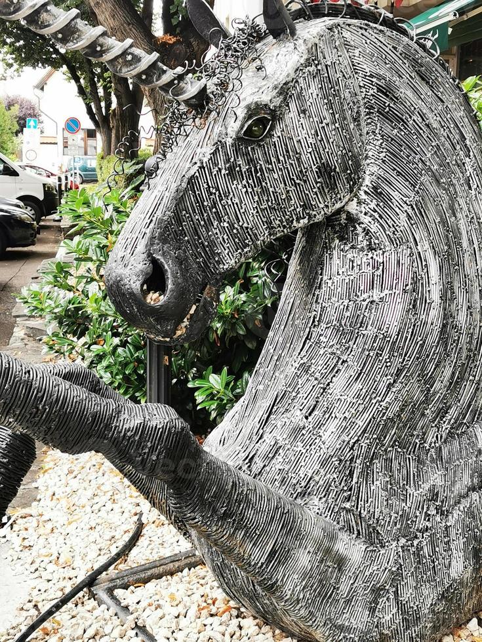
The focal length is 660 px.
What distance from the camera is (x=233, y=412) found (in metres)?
1.86

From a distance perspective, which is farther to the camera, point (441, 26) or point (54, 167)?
point (54, 167)

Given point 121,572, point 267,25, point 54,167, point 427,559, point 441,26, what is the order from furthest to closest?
1. point 54,167
2. point 441,26
3. point 121,572
4. point 427,559
5. point 267,25

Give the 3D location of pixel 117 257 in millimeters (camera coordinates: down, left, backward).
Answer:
(-128, 251, -1337)

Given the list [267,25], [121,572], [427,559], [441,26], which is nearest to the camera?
[267,25]

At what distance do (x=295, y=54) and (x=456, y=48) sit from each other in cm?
769

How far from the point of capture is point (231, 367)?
3605mm

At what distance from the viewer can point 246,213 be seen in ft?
4.54

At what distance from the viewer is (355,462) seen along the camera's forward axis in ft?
5.12

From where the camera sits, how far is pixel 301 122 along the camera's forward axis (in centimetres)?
138

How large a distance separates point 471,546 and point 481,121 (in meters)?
1.99

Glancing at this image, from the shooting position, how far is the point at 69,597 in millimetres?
2117

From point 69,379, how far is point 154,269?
31 centimetres

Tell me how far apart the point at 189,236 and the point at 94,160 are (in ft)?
112

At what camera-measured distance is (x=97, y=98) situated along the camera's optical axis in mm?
17594

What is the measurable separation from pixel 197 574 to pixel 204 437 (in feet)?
5.16

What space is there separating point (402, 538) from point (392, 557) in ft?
0.17

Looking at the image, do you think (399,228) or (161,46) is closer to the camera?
(399,228)

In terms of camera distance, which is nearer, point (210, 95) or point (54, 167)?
point (210, 95)

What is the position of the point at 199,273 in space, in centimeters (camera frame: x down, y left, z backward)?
(-10, 9, -138)

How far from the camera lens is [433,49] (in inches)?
69.3

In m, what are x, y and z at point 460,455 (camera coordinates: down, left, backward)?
(0.35, -0.57, -1.72)

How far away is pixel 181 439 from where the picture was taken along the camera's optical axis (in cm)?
127
